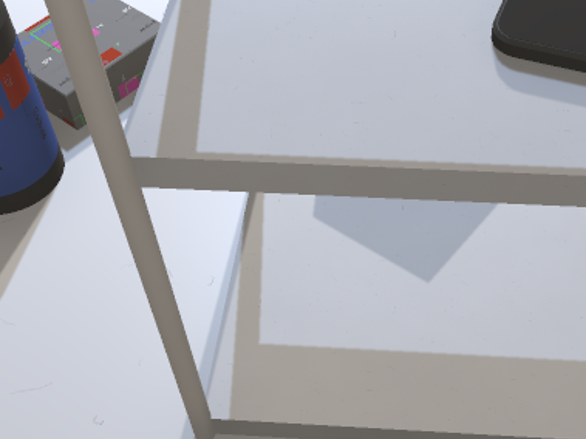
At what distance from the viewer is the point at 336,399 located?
457mm

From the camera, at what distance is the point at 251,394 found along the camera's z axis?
46.4cm

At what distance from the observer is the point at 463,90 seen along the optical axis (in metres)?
0.330

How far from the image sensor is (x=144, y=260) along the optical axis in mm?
357

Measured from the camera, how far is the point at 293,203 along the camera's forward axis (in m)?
0.543

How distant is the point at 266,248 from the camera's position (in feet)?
1.717

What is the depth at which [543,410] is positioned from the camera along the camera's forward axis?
443 millimetres

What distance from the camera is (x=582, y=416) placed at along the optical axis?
1.440 feet
